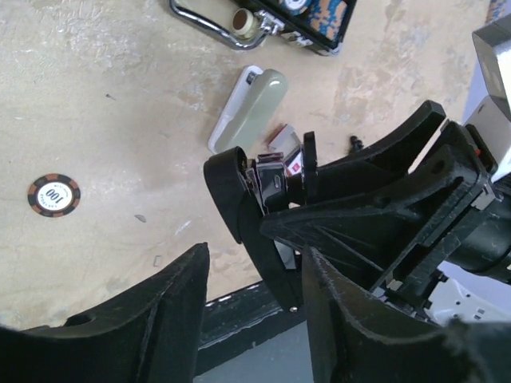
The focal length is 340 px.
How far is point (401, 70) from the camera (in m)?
0.541
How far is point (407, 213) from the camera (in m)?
0.178
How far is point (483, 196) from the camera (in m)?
0.159
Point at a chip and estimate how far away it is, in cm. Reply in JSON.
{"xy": [53, 191], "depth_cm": 29.8}
